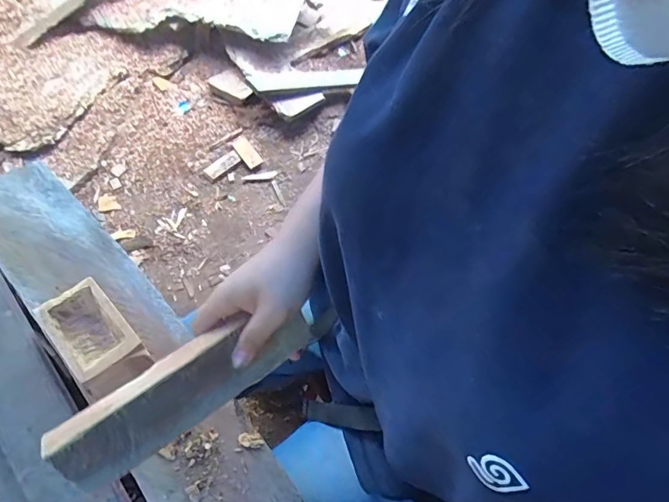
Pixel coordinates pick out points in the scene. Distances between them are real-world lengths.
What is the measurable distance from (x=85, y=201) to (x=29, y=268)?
0.949m

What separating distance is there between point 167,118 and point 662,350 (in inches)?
65.09

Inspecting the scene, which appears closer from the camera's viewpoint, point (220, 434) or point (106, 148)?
point (220, 434)

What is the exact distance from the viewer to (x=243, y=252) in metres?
1.310

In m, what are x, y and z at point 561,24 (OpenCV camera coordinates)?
(0.087, -0.088, 0.181)

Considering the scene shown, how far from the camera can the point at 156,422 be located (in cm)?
34.8

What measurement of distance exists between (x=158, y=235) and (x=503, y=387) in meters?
1.251

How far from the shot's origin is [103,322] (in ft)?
1.450

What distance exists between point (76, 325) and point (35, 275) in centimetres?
10.8

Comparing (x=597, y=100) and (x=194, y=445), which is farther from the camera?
(x=194, y=445)

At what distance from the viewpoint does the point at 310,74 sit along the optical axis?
168.0cm

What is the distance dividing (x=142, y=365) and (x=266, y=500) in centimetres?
17.5

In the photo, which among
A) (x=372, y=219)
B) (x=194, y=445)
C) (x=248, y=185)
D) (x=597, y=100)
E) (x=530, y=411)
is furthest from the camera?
(x=248, y=185)

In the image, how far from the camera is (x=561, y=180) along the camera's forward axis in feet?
0.575

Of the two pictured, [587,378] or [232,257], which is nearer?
[587,378]

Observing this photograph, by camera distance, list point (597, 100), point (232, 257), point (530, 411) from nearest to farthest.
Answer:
point (597, 100) < point (530, 411) < point (232, 257)

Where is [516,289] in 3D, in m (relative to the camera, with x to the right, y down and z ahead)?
(0.074, 0.016, 0.191)

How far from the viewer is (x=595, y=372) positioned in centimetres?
17.8

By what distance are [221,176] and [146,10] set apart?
74.9 cm

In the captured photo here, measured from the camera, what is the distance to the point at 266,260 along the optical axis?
1.176 feet

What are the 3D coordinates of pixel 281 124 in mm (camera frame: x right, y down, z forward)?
(-191, -445, 1550)

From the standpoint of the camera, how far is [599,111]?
6.56 inches

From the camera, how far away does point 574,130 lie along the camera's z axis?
0.174m
